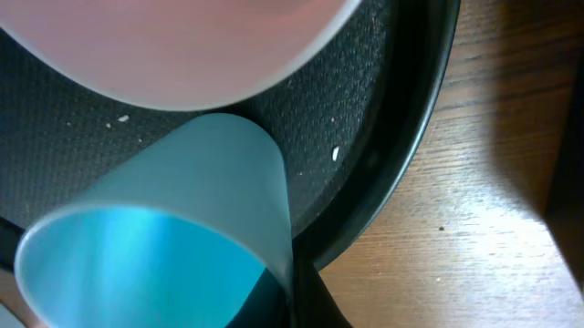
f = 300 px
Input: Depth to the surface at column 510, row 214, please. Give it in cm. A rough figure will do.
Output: 15
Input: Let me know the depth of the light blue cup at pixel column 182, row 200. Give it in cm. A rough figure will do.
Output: 7
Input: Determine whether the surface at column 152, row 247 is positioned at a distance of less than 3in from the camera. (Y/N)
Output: N
